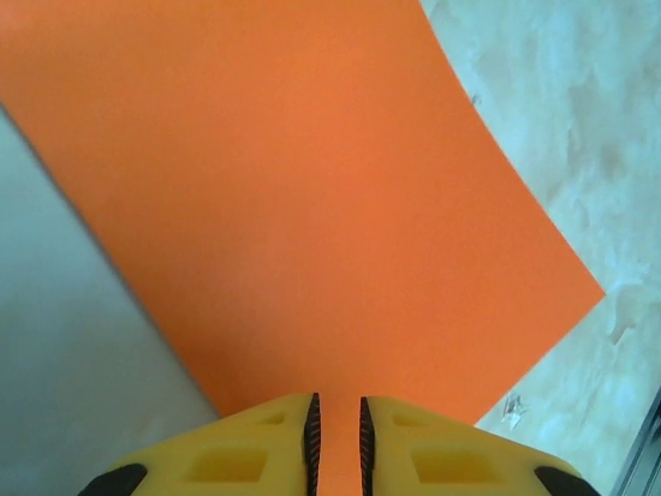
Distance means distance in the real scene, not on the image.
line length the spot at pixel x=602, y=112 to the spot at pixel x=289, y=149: 180 millimeters
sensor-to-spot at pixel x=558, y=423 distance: 199 millimeters
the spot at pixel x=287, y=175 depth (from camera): 105 millimeters
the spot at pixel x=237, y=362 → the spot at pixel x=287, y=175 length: 42 millimeters
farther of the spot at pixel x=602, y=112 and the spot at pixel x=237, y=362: The spot at pixel x=602, y=112
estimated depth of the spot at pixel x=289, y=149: 105 millimeters
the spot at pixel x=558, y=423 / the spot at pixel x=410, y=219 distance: 132 millimeters
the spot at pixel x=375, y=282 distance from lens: 120 millimeters
